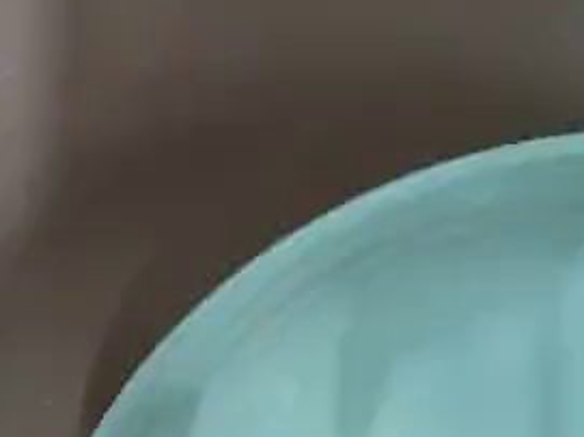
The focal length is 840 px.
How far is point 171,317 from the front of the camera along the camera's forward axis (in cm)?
16.6

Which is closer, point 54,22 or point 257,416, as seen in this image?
point 54,22

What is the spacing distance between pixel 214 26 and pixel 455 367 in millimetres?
83

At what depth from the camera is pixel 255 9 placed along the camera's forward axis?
153 millimetres

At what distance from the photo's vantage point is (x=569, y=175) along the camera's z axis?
0.154 meters

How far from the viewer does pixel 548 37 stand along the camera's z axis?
16.4cm

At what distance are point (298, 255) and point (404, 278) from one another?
28mm

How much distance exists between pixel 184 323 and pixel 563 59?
0.087 meters

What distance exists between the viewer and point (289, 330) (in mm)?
164

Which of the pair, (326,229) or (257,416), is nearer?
(326,229)

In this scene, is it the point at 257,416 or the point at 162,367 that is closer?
the point at 162,367

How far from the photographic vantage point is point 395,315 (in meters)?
0.169

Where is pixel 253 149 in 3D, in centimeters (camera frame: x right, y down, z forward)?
(-0.8, -1.3, 16.0)

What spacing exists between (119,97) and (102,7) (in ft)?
0.054

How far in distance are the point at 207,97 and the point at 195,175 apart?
0.015m

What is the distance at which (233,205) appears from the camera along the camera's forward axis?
16.2cm

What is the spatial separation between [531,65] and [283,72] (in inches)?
1.84

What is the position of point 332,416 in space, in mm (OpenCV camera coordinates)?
(8, 40, 173)

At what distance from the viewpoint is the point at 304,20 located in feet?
0.510

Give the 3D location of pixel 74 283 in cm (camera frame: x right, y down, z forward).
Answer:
(-4.3, 1.3, 16.0)

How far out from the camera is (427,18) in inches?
6.28
